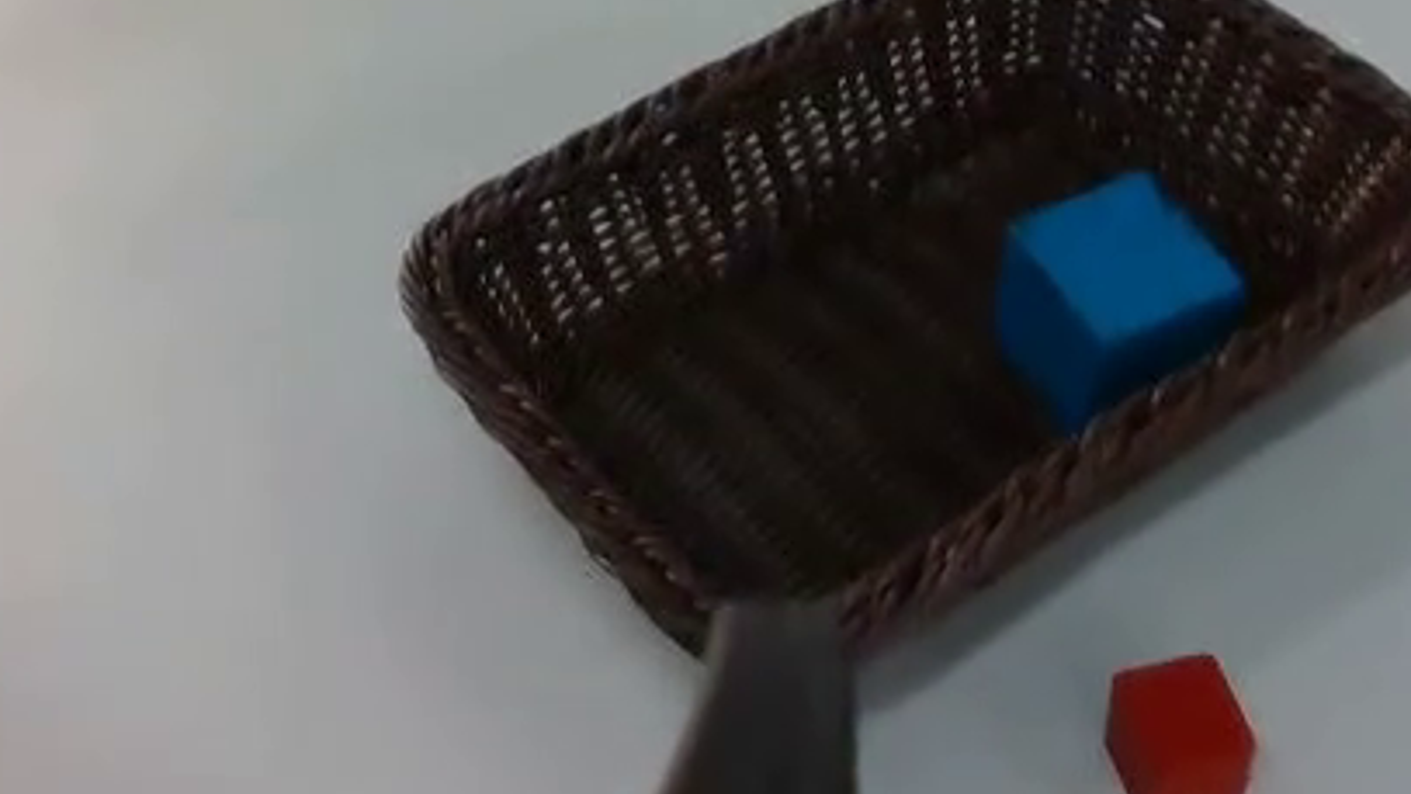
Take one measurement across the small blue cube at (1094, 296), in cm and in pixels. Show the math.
Actual size ~ 6.8 cm
Edges: (1006, 349), (1200, 234)
Apparent size = sqrt((1200 - 1006)**2 + (349 - 234)**2) = 226 px
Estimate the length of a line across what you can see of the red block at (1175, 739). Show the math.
Actual size ~ 3.7 cm
Edges: (1110, 758), (1247, 720)
Apparent size = sqrt((1247 - 1110)**2 + (758 - 720)**2) = 142 px
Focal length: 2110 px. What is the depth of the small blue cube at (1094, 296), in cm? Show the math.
Distance = focal length * actual size / apparent size = 2110 * 6.8 / 226 = 63.5 cm
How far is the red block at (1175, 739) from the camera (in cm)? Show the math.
Distance = focal length * actual size / apparent size = 2110 * 3.7 / 142 = 55.0 cm
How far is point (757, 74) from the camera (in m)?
0.67
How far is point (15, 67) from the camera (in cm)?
79.0
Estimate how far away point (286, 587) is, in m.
0.61
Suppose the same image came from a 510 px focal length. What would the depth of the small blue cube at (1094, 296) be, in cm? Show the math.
Distance = focal length * actual size / apparent size = 510 * 6.8 / 226 = 15.3 cm
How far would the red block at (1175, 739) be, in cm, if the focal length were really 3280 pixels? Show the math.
Distance = focal length * actual size / apparent size = 3280 * 3.7 / 142 = 85.5 cm
